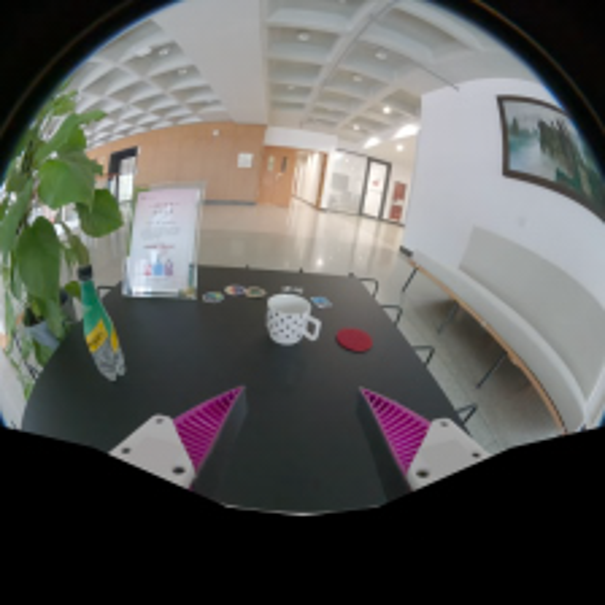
More than 20 cm wide: is that true of the white mug?
(A) No
(B) Yes
-> A
Please tell me the depth of the white sign board as seen from the camera.
(A) 11.8 cm
(B) 56.8 cm
(C) 25.9 cm
-> B
The white mug — depth?
(A) 14.1 cm
(B) 21.0 cm
(C) 31.1 cm
(D) 46.3 cm
-> D
